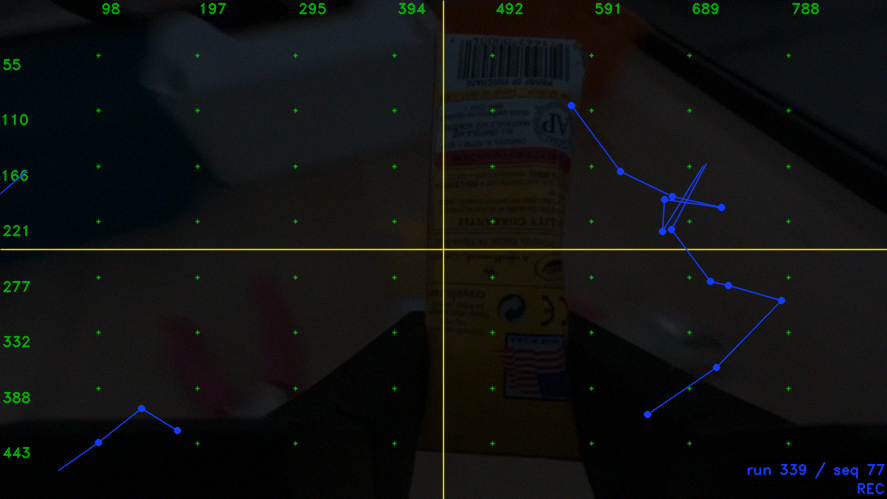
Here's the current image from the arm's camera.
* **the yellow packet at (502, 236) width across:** 2.8 cm
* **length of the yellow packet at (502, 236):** 8.7 cm
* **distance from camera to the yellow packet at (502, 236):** 9.1 cm
